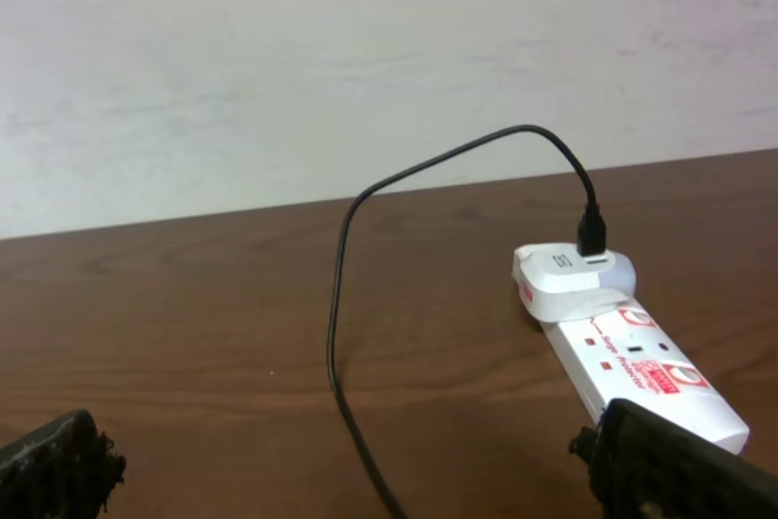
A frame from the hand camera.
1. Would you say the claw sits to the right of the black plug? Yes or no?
no
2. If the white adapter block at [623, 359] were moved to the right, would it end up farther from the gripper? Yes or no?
yes
